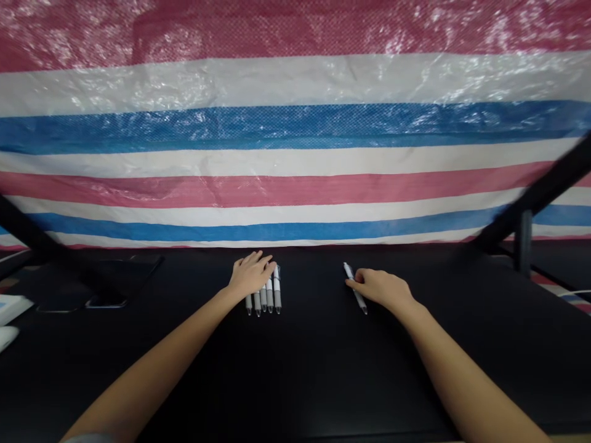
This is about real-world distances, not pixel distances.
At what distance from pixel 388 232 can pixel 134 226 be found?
57.1cm

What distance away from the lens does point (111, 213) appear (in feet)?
1.11

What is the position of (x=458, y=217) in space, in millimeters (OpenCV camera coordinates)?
(375, -12, 502)

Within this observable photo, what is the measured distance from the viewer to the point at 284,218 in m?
0.39

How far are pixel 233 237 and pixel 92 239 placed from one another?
37.3 centimetres

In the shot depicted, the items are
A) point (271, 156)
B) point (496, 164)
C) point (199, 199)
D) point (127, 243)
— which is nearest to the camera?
point (271, 156)

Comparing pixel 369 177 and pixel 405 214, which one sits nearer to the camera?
pixel 369 177

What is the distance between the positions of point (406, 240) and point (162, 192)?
22.49 inches

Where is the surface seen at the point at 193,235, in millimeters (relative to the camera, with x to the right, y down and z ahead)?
(-228, 42, 409)

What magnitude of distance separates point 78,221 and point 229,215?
0.36 meters

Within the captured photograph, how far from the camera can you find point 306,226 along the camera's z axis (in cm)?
41.9

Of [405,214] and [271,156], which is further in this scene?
[405,214]

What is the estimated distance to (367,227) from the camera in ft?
1.46

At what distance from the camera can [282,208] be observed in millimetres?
373

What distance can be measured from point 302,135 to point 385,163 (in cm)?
15.2

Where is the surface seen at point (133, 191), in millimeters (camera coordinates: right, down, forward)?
(-286, -71, 309)

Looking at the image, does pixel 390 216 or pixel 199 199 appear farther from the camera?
pixel 390 216

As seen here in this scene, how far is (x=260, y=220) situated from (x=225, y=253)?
20.4 cm

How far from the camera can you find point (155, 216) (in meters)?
0.35

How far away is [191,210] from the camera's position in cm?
34.9

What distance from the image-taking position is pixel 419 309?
1.030 ft

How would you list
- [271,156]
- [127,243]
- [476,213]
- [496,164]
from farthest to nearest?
1. [476,213]
2. [127,243]
3. [496,164]
4. [271,156]

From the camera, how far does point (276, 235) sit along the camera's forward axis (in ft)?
1.41
